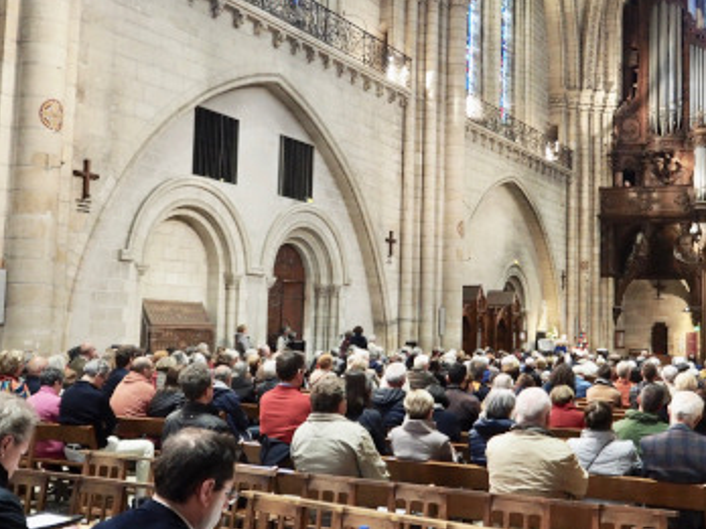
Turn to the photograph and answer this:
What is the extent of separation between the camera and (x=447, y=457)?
20.0ft

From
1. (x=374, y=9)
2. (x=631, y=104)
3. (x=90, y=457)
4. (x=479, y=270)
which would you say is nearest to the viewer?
(x=90, y=457)

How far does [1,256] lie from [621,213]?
19.7m

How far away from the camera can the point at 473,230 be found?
22.6 meters

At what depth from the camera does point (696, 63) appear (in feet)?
86.7

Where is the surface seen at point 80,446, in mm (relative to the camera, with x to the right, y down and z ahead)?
(-1949, 1307, 6787)

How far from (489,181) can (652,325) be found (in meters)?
7.97

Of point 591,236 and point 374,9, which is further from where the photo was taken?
point 591,236

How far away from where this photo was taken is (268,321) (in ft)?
54.1

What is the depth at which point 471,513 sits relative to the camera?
4326mm

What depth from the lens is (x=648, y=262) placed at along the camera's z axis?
2631 cm

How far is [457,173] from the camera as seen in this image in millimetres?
19664

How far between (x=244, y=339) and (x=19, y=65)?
480 cm

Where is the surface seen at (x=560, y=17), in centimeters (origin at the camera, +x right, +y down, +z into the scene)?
(605, -720, 2661)

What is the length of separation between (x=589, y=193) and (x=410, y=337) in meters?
10.4

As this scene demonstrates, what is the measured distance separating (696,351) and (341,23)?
1482 cm

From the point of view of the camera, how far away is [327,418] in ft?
17.5

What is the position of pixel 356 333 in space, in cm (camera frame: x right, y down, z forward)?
(6, 119, 1609)

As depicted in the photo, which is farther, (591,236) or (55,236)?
(591,236)

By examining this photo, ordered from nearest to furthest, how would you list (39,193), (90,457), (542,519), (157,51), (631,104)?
(542,519)
(90,457)
(39,193)
(157,51)
(631,104)

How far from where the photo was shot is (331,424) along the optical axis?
5300mm

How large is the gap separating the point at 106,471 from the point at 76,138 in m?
7.38

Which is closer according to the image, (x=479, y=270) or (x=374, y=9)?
(x=374, y=9)
